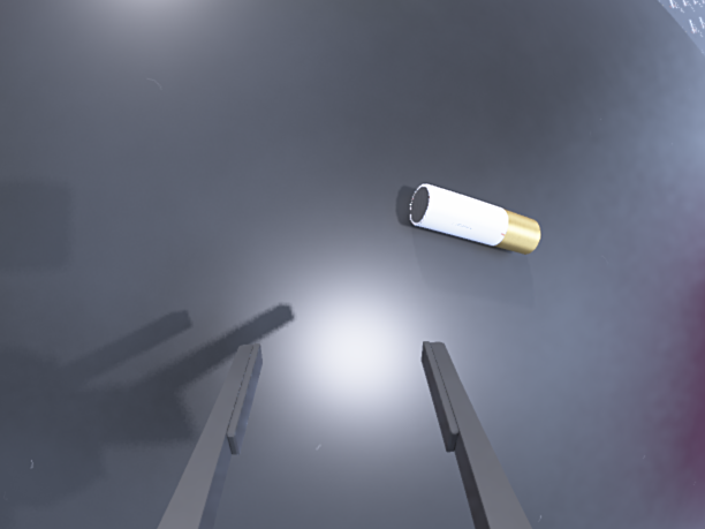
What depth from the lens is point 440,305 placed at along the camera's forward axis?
188 millimetres

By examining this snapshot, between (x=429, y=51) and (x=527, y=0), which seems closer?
(x=429, y=51)

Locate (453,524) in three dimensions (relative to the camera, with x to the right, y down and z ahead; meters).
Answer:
(0.054, 0.134, 0.184)

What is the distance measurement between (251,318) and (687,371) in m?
0.363

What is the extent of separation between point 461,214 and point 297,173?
0.234 feet

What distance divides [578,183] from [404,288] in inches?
5.60

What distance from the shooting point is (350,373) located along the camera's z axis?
0.171 meters

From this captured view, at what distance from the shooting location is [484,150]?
0.206m

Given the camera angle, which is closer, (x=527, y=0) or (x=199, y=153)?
(x=199, y=153)

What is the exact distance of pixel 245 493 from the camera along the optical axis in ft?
0.494

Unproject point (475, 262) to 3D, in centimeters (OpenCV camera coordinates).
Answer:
(5.9, -0.1, 19.7)

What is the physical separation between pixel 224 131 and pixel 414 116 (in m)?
0.090

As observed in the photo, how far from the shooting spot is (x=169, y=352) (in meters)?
0.146

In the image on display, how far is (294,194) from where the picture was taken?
16.8cm

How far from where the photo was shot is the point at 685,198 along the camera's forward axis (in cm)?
29.5

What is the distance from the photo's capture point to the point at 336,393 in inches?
6.61

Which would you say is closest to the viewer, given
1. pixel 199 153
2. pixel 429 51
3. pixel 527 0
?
pixel 199 153
